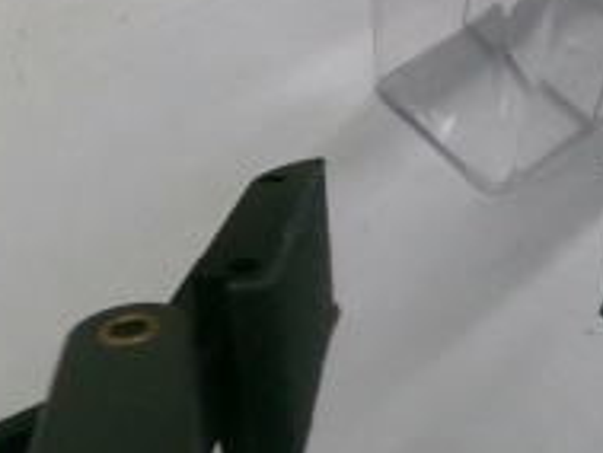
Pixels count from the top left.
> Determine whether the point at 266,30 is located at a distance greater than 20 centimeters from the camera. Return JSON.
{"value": true}
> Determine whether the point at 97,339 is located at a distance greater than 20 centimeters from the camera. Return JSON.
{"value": false}
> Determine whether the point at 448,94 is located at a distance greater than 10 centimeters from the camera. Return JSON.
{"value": true}
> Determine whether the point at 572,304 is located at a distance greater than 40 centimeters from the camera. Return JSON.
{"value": false}
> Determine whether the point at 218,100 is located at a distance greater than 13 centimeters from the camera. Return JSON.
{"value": true}
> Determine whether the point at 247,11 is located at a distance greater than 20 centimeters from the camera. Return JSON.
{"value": true}
